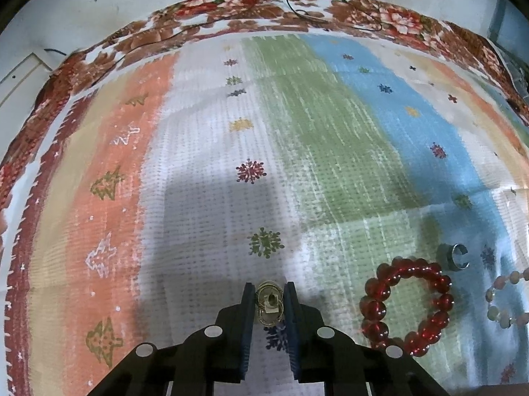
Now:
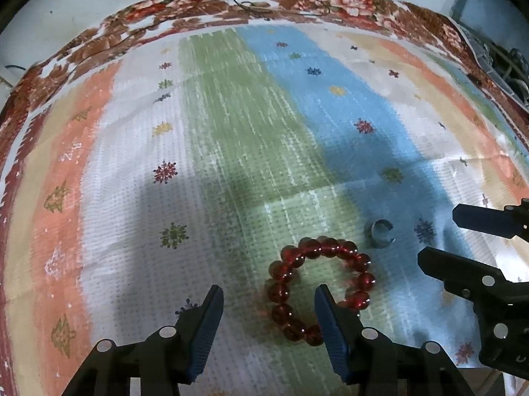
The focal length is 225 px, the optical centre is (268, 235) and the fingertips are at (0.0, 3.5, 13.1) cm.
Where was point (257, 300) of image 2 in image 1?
[353, 318]
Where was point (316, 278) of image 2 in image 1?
[405, 297]
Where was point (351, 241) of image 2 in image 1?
[436, 262]
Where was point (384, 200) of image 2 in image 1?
[460, 225]
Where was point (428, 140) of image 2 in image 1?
[487, 169]
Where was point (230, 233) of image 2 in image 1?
[329, 246]
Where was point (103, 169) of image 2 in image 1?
[170, 158]
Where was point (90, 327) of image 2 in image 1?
[145, 337]
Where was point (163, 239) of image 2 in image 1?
[253, 245]
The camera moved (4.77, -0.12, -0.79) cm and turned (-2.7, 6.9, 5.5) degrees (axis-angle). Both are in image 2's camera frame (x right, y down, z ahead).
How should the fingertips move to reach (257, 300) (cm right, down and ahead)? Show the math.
In image 1: (353, 318)
Lens distortion: too large to triangulate
Depth ≈ 13.7 cm
Right of the camera = (x − centre x) × depth / focal length = (257 − 268) × 13.7 / 225 = -0.7 cm
Down from the camera = (y − centre y) × depth / focal length = (300 − 235) × 13.7 / 225 = 4.0 cm
Offset = (right, down, depth) − fingertips = (-0.7, 4.0, 13.7) − (0.0, 3.5, 13.1) = (-0.7, 0.5, 0.6) cm
Between the fingers? yes
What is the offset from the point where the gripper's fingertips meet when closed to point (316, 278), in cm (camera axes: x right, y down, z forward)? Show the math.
In image 1: (405, 297)
Lens distortion: too large to triangulate
Depth ≈ 14.3 cm
Right of the camera = (x − centre x) × depth / focal length = (316 − 268) × 14.3 / 225 = 3.1 cm
Down from the camera = (y − centre y) × depth / focal length = (278 − 235) × 14.3 / 225 = 2.7 cm
Offset = (right, down, depth) − fingertips = (3.1, 2.7, 14.3) − (0.0, 3.5, 13.1) = (3.1, -0.8, 1.2) cm
Between the fingers? maybe
